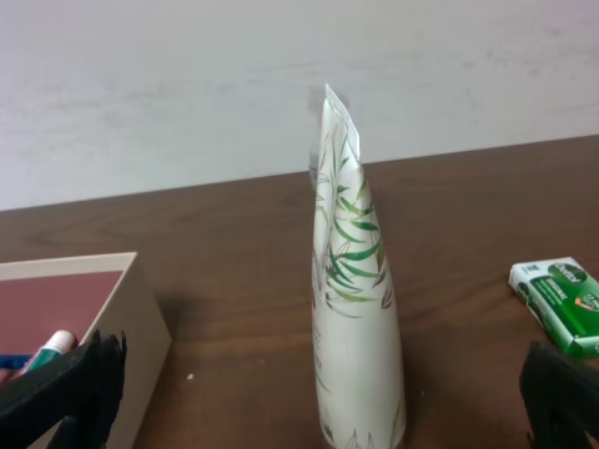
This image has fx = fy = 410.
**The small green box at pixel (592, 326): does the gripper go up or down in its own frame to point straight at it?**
down

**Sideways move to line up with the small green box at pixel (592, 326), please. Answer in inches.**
7.3 right

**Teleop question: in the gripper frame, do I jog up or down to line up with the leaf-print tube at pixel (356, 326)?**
down

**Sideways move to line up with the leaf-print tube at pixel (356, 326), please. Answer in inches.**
0.6 right

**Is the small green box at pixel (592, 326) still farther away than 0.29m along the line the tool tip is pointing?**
No.

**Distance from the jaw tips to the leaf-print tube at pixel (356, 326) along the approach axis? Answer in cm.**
6.9

